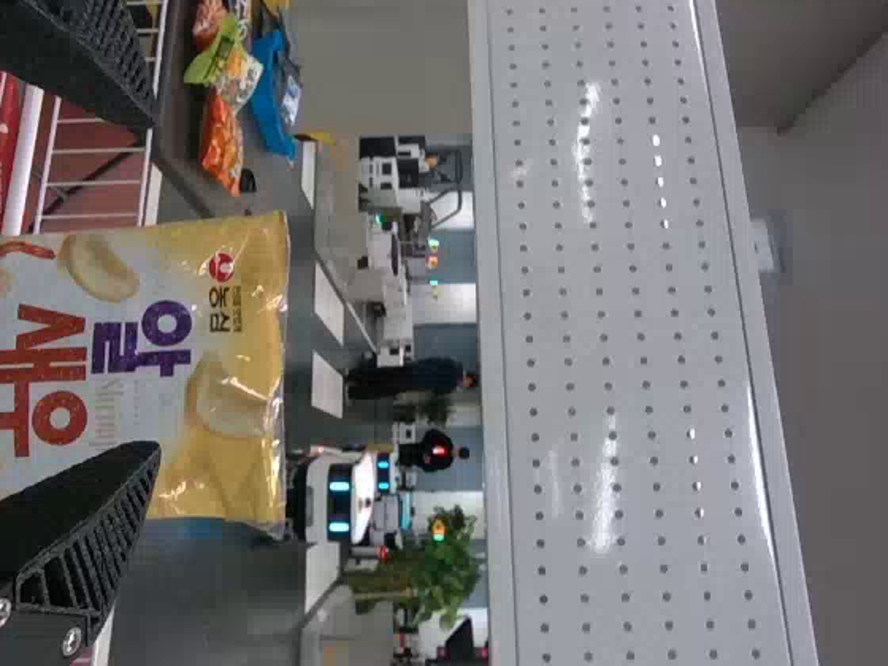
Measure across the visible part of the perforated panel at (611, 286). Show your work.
Physical size ≈ 18.6 cm
Endpoints: (477, 292), (758, 280)
Size in pixels = √((758 − 477)² + (292 − 280)²) = 281 px
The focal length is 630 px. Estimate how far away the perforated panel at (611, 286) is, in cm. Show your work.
Depth = focal length × physical size / size in pixels = 630 × 18.6 / 281 = 41.7 cm
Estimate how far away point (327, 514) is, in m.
4.067
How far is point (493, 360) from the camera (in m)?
0.409
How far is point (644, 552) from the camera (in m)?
0.373
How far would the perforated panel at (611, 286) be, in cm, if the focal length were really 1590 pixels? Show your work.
Depth = focal length × physical size / size in pixels = 1590 × 18.6 / 281 = 105.2 cm
